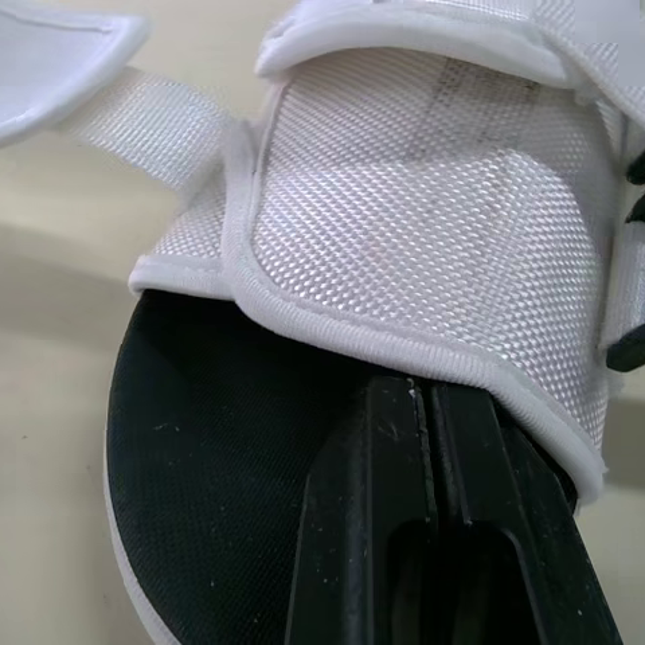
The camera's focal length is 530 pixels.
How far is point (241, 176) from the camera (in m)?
0.107
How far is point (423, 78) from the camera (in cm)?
10.0
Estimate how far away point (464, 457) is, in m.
0.062
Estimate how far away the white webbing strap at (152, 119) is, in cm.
12.4
